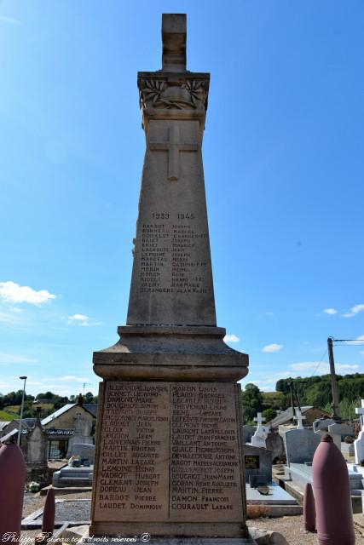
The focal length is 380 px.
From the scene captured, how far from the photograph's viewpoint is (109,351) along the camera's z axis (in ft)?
13.8

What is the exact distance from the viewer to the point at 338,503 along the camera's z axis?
3.56m

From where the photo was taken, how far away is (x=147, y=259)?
5.02 metres

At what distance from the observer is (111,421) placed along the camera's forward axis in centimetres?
397

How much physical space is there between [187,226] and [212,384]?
2139 millimetres

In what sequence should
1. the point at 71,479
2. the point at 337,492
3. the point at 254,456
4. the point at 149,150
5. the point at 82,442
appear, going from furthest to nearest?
1. the point at 82,442
2. the point at 71,479
3. the point at 254,456
4. the point at 149,150
5. the point at 337,492

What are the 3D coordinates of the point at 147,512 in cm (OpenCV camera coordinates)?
(-34, 230, 368)

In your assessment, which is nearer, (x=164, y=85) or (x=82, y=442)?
(x=164, y=85)

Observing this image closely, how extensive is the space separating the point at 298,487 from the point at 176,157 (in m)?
11.9

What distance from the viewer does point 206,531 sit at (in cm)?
365

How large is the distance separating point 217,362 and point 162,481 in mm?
1283

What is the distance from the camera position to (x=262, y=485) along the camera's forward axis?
41.4 ft

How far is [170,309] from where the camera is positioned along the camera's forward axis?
15.7 ft

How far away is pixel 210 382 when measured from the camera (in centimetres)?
414

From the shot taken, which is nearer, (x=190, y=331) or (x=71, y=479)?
(x=190, y=331)

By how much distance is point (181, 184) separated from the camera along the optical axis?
5461 millimetres

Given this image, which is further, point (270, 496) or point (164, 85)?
point (270, 496)

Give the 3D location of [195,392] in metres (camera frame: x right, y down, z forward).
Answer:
(0.15, 1.28, 4.11)

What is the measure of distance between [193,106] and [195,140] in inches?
21.1

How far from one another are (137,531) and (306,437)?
1506cm

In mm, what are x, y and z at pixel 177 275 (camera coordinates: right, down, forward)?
(-55, 39, 4969)

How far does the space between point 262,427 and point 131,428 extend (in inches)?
713

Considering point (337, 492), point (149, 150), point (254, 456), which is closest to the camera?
point (337, 492)
